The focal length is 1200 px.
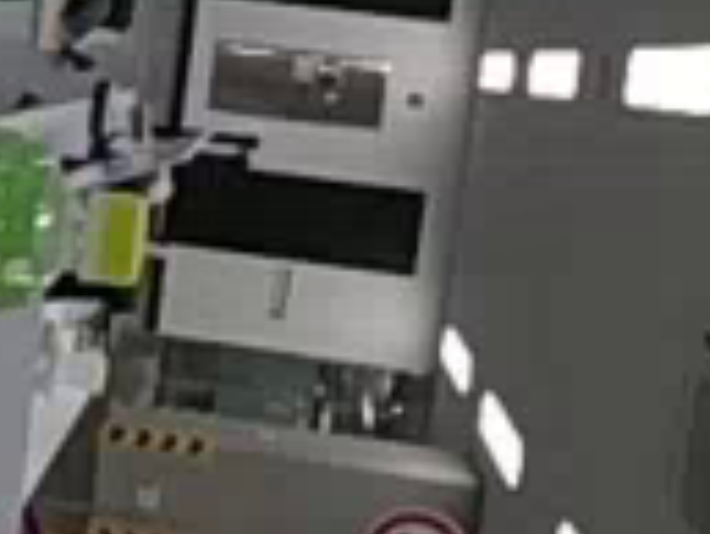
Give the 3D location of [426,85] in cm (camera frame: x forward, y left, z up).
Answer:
(931.1, -52.3, 141.2)

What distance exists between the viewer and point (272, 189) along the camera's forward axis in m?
9.405

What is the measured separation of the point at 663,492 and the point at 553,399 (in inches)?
62.27

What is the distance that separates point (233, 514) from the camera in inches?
301.77

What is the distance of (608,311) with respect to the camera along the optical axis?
227.99 inches

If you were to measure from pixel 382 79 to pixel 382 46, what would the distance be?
25.5 centimetres

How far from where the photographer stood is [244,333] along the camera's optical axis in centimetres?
957.6

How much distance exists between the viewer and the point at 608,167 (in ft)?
20.092

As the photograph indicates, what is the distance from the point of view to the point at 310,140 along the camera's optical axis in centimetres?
935.1

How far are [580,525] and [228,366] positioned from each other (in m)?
4.276

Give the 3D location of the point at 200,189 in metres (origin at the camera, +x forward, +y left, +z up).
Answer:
(9.362, 1.232, 0.611)

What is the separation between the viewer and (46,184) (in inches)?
14.51

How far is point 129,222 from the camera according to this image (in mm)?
379

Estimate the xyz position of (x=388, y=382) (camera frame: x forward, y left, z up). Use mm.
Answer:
(9723, -216, -893)

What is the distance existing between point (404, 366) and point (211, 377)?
1516 mm

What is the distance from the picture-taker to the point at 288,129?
9318 mm
